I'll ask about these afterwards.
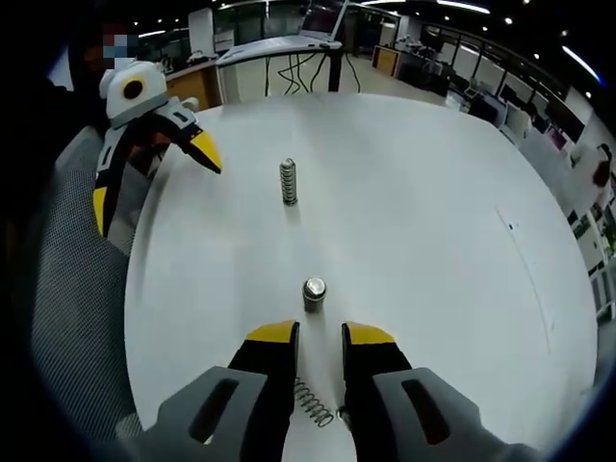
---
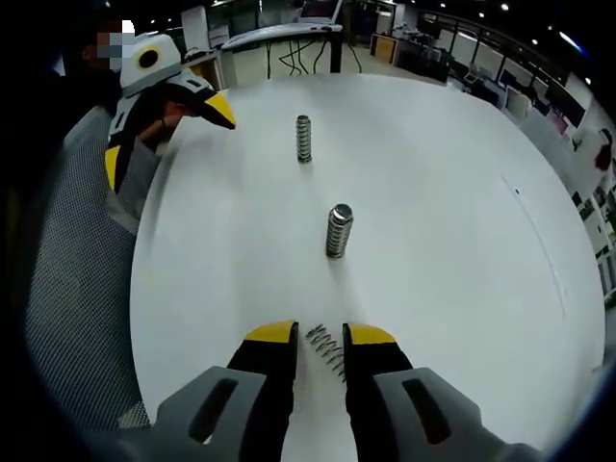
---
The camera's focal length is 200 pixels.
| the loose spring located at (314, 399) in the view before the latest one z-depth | 12.4 centimetres |
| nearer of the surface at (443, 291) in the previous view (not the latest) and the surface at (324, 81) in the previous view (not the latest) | The surface at (443, 291) in the previous view (not the latest) |
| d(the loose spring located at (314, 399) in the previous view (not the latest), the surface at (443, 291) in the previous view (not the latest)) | 16.4 centimetres |
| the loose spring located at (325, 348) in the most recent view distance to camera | 13.1 centimetres |
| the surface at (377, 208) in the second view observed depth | 19.4 centimetres |
